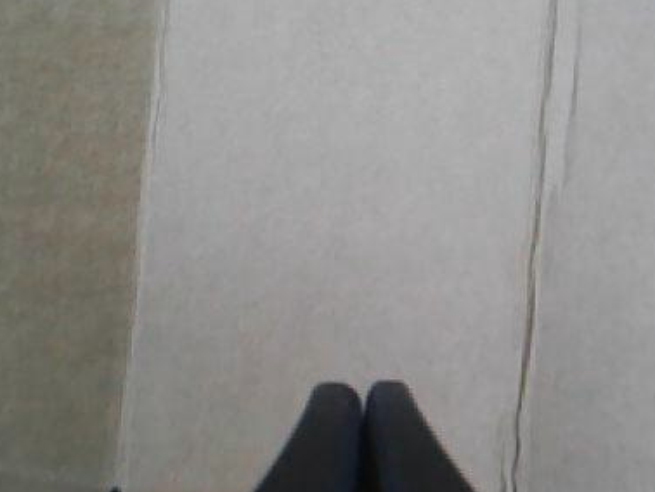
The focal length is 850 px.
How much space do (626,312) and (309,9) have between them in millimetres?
114

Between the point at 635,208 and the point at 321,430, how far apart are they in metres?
0.144

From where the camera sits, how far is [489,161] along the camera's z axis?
8.70 inches

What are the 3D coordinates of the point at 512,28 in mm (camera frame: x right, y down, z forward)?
(48, -57, 220)

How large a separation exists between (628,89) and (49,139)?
0.498 ft

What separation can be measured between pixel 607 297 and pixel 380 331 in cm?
5.9

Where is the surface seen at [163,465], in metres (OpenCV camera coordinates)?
(-0.043, 0.057, 0.227)

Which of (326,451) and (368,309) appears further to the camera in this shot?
(368,309)

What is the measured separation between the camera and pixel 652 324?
8.57 inches

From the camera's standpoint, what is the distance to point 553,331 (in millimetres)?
220

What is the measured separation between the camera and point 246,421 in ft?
0.739

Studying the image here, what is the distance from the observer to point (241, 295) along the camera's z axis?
8.88 inches

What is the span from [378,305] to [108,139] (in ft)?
0.274

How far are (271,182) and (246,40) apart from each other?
1.51 inches

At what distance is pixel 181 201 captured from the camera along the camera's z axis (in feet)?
0.744

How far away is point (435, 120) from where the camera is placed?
0.222 meters

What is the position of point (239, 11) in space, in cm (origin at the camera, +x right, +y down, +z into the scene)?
(-2.3, -6.2, 22.6)

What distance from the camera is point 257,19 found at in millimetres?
226

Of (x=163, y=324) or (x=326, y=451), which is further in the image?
(x=163, y=324)

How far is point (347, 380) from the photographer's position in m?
0.224
